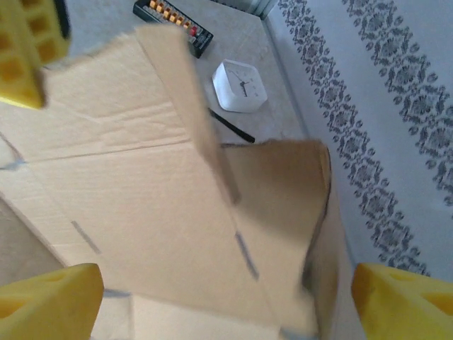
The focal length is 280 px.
1. If this picture were projected onto a screen, which side would the box @ column 118, row 173 be on for the audience in front: left or right?
1) right
2) left
2
2. Using clock directions with 12 straight ahead, is the box @ column 118, row 173 nearer 9 o'clock or 3 o'clock for someone behind the camera facing the same way?
1) 3 o'clock
2) 9 o'clock
2
